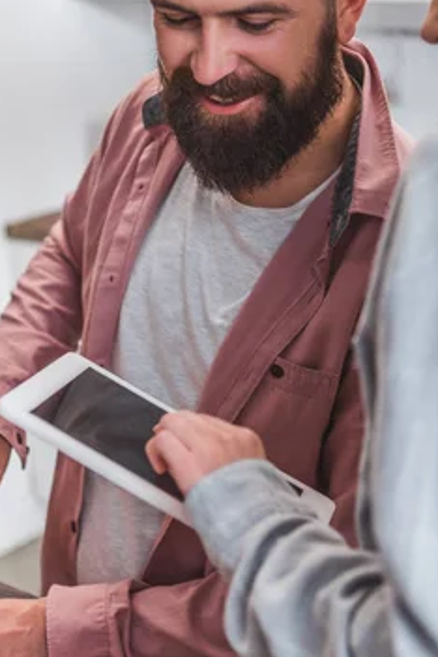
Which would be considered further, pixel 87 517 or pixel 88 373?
pixel 87 517

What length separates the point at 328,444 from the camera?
137 centimetres

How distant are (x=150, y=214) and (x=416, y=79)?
5.30ft

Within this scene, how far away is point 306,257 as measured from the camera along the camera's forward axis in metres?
1.37

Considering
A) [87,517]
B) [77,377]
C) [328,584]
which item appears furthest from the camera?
[87,517]

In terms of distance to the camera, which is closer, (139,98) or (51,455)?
(139,98)

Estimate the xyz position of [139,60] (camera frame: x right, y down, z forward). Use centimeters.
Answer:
(-20, -68, 339)

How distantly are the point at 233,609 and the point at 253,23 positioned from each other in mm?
723

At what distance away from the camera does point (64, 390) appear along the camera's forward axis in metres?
1.21

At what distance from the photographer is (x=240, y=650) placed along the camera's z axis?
77cm

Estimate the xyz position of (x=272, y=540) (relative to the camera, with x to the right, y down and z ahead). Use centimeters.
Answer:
(3, 12, 78)

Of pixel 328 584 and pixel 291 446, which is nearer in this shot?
pixel 328 584

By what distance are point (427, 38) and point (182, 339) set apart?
0.76 metres

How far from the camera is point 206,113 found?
139 centimetres

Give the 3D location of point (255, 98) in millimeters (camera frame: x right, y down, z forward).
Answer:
(37, -235, 1369)

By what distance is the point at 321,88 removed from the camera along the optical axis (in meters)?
1.41

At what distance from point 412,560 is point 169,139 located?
1.02 metres

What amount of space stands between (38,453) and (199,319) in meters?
1.79

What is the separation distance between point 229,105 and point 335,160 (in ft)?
0.48

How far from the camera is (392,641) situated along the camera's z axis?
26.8 inches

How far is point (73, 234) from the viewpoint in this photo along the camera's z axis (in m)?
1.76

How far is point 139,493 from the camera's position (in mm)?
1056

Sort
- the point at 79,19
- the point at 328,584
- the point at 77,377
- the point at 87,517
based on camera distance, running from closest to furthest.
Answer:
the point at 328,584
the point at 77,377
the point at 87,517
the point at 79,19
